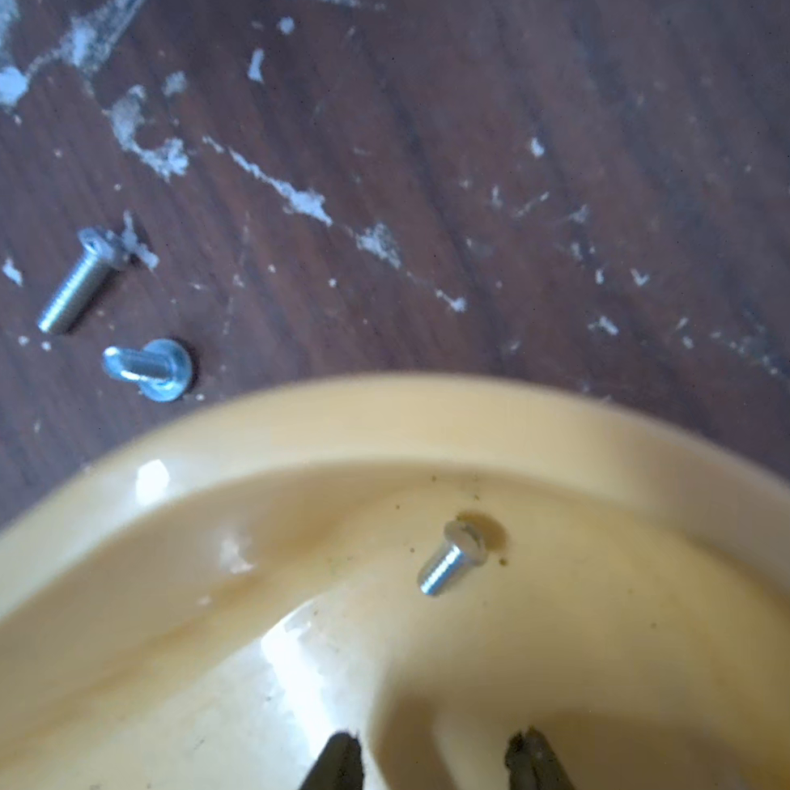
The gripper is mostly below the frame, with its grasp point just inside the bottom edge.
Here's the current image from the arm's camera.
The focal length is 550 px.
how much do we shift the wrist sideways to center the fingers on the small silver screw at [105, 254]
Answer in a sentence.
Measured left/right from the fingertips, the small silver screw at [105, 254] sits 6.3 cm left.
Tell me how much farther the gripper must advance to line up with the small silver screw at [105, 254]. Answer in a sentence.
The forward offset of the small silver screw at [105, 254] from the gripper's fingertips along the approach axis is 4.7 cm.
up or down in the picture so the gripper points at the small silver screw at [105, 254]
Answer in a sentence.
To aim directly at the small silver screw at [105, 254], the end effector must shift, in its own camera frame, up.
